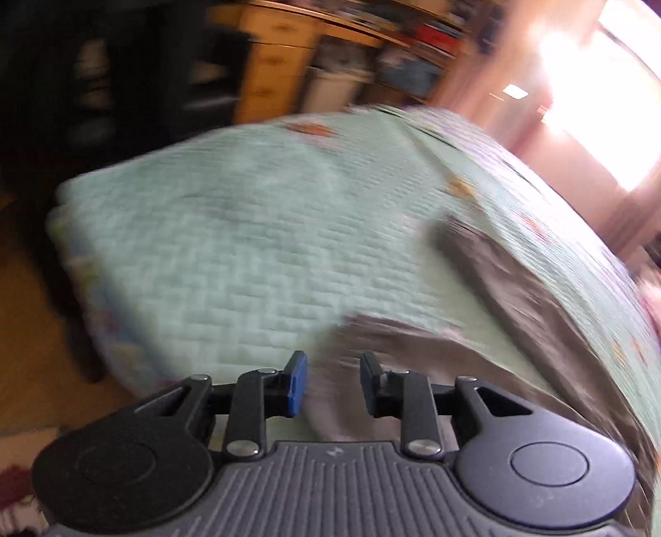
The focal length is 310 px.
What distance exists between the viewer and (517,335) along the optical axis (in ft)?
1.200

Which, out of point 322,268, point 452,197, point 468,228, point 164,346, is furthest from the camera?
point 452,197

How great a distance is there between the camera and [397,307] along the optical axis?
1.064 ft

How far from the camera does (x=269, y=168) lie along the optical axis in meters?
0.385

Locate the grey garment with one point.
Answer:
(517,314)

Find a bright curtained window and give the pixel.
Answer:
(611,103)

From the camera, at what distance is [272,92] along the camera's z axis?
1194 millimetres

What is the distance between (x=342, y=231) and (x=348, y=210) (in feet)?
0.155

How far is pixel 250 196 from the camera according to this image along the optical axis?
33.5cm

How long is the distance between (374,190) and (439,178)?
0.228m

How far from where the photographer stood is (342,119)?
24.12 inches

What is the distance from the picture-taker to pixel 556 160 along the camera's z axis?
1839mm

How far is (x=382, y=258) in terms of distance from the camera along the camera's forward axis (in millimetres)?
365

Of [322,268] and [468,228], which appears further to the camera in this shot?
[468,228]

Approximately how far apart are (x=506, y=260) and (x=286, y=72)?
1260 millimetres

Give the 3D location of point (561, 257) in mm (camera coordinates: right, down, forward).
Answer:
(631, -76, 687)

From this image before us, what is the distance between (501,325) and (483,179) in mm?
572

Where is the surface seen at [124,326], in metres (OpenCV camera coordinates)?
(-0.170, 0.033, 0.206)

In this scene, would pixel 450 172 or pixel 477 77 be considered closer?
pixel 450 172
